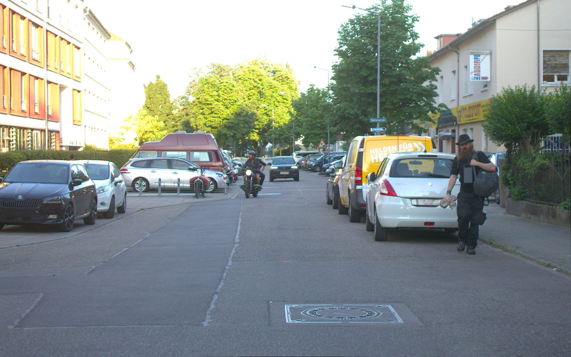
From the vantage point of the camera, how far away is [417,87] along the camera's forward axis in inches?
2001

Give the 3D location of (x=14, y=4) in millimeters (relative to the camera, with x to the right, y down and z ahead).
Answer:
(-15854, -9950, 59965)

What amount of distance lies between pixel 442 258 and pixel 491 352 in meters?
6.56

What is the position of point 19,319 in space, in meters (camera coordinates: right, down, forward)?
(-2.28, 1.25, 8.80)

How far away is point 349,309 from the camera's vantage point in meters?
9.47

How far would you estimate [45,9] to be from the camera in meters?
67.3

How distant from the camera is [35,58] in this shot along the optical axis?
64.5 m

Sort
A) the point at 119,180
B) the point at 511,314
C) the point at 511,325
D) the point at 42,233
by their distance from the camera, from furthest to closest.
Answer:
the point at 119,180 → the point at 42,233 → the point at 511,314 → the point at 511,325

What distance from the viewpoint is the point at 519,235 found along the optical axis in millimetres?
17532

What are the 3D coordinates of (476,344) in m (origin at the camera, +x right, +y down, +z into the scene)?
(1.48, 1.29, 7.84)

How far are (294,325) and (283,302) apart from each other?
110 cm

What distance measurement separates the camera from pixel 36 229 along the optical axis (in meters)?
21.2

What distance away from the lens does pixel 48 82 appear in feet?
225

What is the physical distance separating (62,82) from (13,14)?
12.9 m

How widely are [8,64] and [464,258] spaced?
48269 millimetres

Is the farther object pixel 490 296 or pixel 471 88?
pixel 471 88

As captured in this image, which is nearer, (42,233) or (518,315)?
(518,315)

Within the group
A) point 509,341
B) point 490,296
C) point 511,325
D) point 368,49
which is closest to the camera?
point 509,341

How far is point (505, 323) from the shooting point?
8798 mm

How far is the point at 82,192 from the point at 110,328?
1313 cm

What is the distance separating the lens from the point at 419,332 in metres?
8.30

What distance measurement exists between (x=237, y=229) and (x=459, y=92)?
44.5m

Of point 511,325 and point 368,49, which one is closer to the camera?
point 511,325
